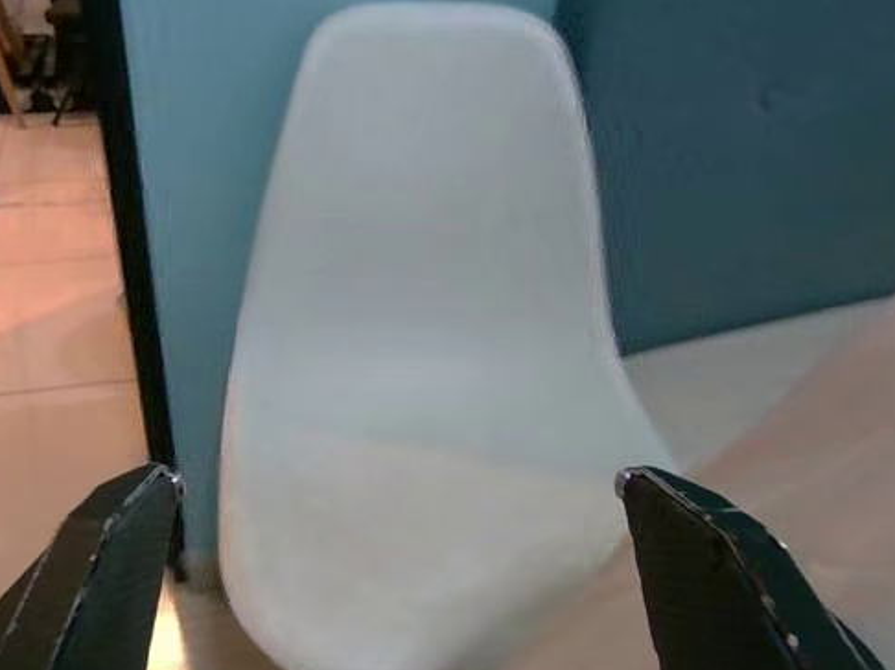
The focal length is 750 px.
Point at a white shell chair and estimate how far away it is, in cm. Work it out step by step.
Location: (422, 415)
Edges: (234, 350), (618, 361)
Size in pixels = sqrt((618 - 234)**2 + (361 - 350)**2) = 384 px
True size ~ 38.4 cm
Depth = focal length * true size / size in pixels = 750 * 38.4 / 384 = 75.0 cm
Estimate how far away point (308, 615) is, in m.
0.568
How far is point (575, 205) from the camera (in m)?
0.718
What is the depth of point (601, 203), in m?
0.747
